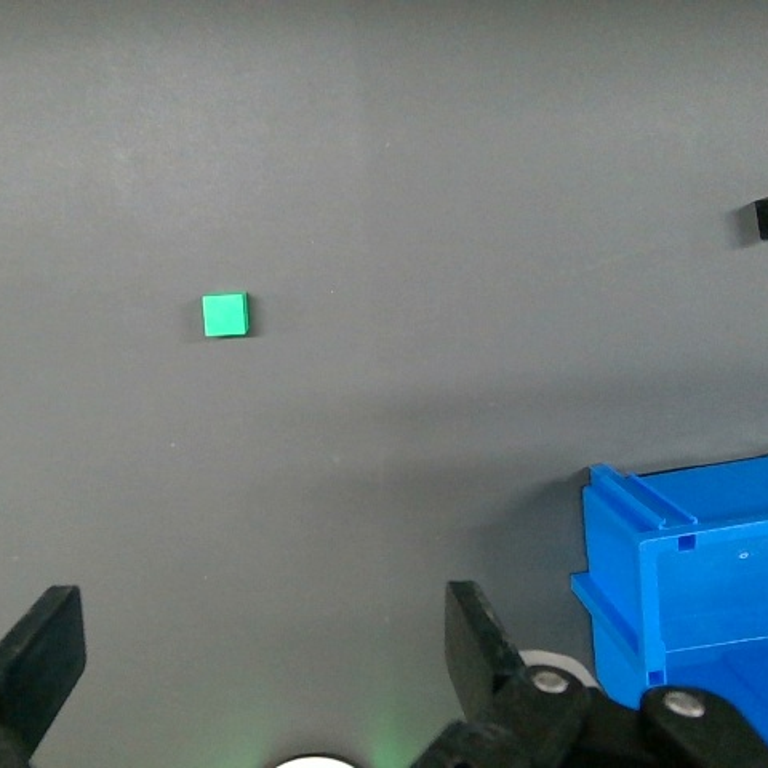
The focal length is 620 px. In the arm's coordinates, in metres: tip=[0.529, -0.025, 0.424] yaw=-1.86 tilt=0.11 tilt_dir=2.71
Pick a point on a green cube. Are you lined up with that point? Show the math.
Green cube: pixel (224, 316)
Where the gripper would land: (301, 366)
Offset right in the image ≈ -0.066 m
Offset up in the image ≈ 0.051 m
Image right, in the arm's axes = (cos(yaw), sin(yaw)) = (cos(-1.86), sin(-1.86)) = (-0.285, -0.958)
Image up, in the arm's axes = (-sin(yaw), cos(yaw)) = (0.958, -0.285)
Move = offset right × image right + offset up × image up = -0.066 × (-0.285, -0.958) + 0.051 × (0.958, -0.285) = (0.068, 0.049) m
Target = tip + move = (0.529, -0.025) + (0.068, 0.049) = (0.597, 0.024) m
Length of the move = √(0.068² + 0.049²) = 0.084 m
Lined up (within 0.02 m)? 0.084 ≥ 0.02, so no
